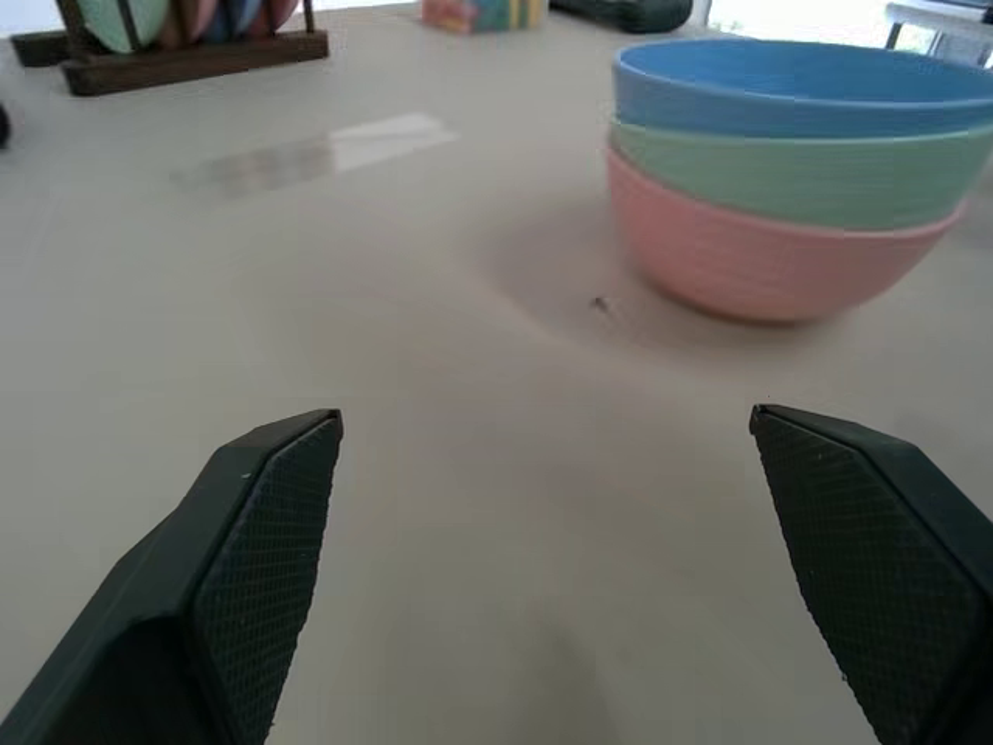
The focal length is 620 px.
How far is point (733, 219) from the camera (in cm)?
20.3
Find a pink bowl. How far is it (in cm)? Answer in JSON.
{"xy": [739, 264], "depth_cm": 21.4}
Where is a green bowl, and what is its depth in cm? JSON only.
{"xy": [880, 182], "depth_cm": 18.4}
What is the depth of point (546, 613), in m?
0.146
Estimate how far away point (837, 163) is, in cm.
18.2
